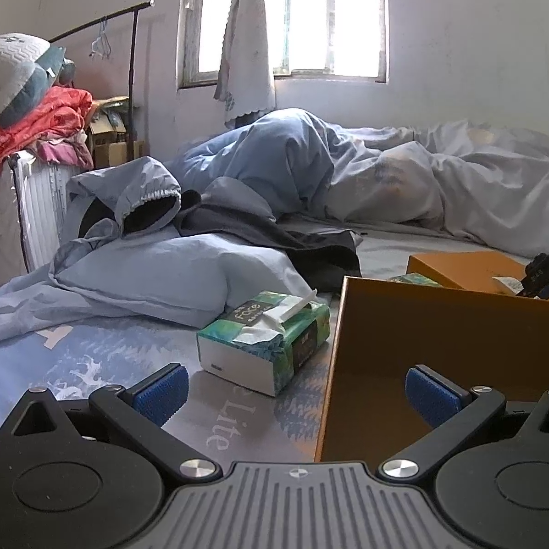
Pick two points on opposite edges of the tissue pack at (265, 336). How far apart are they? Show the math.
Real size ≈ 8.7 cm
Opposite edges: (234, 309), (299, 367)
Size in pixels = √((299 - 234)² + (367 - 309)²) = 87 px
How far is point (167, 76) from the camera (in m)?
1.147
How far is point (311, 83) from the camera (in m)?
1.106
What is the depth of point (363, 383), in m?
0.306
